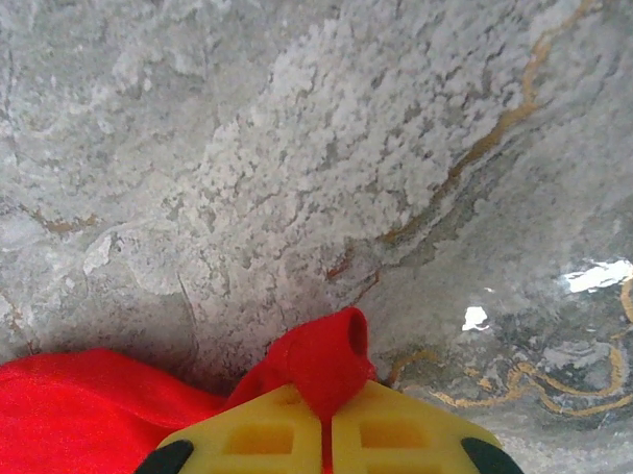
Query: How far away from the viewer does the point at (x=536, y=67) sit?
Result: 60 mm
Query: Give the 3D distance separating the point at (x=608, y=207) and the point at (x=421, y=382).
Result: 52 mm
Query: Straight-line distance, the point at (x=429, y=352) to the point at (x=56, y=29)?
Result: 96 mm
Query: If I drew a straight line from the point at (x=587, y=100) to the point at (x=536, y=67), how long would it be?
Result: 9 mm
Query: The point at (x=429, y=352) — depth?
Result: 87 mm
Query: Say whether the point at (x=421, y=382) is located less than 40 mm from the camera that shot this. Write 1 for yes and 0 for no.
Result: 0
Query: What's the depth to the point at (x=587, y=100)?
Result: 60 mm
